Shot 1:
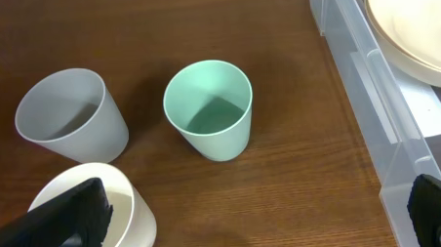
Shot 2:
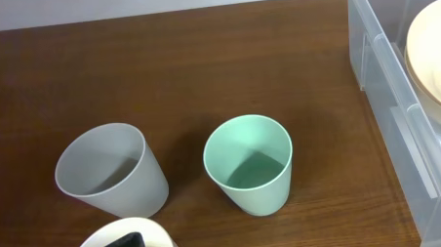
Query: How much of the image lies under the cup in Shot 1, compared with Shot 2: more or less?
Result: More
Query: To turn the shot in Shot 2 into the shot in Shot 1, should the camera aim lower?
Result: Yes
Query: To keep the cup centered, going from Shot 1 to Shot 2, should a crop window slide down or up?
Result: Down
